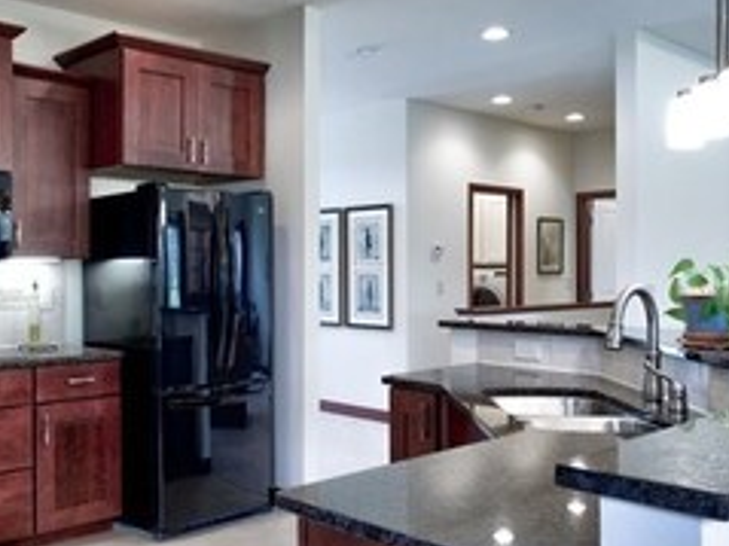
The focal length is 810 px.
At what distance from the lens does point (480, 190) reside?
789 cm

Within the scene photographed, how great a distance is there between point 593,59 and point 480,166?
2.15 meters

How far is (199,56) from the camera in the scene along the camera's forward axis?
13.8ft

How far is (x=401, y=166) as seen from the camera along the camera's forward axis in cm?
710

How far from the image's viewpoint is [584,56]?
5.78 meters

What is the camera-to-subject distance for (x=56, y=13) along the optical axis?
4179mm

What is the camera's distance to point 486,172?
7996 millimetres

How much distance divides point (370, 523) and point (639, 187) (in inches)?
175

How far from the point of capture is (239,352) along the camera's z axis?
13.3 feet

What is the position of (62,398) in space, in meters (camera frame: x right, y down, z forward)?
(-1.42, 0.58, 3.63)

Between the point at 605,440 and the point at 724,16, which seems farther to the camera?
the point at 724,16

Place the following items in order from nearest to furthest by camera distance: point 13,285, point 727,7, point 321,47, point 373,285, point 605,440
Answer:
point 605,440
point 727,7
point 13,285
point 321,47
point 373,285

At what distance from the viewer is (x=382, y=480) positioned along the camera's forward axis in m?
1.53

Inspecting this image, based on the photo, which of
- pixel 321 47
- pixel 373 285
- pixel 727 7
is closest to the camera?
pixel 727 7

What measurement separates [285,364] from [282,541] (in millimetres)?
949

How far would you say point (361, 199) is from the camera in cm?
743

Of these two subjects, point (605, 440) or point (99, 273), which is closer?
point (605, 440)

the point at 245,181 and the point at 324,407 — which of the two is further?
the point at 324,407

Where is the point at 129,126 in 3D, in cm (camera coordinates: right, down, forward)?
(-118, -72, 389)

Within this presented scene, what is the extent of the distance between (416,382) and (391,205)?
413 cm

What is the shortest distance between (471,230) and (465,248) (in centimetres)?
21

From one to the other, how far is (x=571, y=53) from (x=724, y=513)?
5.14 m

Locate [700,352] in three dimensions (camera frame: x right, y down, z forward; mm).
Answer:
(986, 240, 2605)
